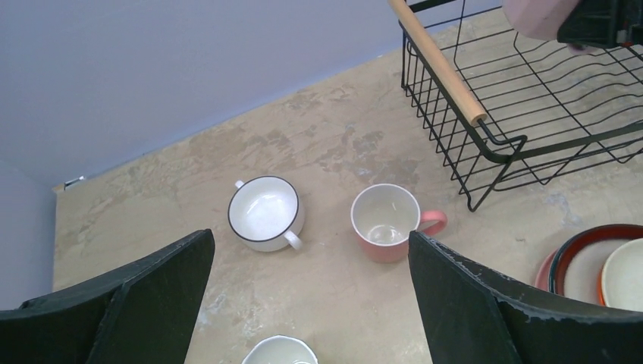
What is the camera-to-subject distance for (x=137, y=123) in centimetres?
60.2

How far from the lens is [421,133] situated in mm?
567

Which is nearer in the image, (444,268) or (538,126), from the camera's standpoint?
(444,268)

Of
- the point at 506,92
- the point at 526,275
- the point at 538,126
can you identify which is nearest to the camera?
the point at 526,275

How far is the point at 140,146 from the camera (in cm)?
63.9

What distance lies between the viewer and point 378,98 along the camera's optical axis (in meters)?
0.623

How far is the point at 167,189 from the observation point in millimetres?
588

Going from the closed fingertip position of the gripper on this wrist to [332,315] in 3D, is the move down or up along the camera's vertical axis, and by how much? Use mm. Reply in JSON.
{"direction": "down", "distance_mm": 152}

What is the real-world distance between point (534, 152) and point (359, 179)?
0.254 meters

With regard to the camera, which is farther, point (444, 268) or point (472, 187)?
point (472, 187)

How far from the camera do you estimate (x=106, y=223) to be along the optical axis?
571 mm

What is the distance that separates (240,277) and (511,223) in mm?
401

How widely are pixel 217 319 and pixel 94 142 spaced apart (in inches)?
16.04

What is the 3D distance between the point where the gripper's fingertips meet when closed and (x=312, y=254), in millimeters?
347

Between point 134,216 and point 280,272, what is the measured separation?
29.3cm

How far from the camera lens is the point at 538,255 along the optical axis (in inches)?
17.20

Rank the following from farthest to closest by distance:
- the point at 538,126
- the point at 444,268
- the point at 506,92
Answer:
the point at 506,92 → the point at 538,126 → the point at 444,268

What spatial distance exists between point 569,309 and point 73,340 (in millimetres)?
100

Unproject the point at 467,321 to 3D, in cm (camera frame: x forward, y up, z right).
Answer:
(8.7, -3.7, 3.8)

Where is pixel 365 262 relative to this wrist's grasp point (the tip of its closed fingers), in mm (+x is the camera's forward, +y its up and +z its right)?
(320, -89, 64)

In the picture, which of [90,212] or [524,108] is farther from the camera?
[90,212]

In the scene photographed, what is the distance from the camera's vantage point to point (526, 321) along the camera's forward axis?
0.202 ft

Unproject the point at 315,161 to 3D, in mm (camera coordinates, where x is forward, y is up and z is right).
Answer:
(570, 39, -17)

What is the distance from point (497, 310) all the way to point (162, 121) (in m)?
0.666

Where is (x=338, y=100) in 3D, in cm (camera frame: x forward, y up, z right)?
(63.6, 16.1, 2.5)

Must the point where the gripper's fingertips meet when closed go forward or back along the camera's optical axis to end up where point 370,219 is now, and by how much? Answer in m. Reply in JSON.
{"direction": "forward", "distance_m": 0.308}

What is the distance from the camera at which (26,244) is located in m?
0.529
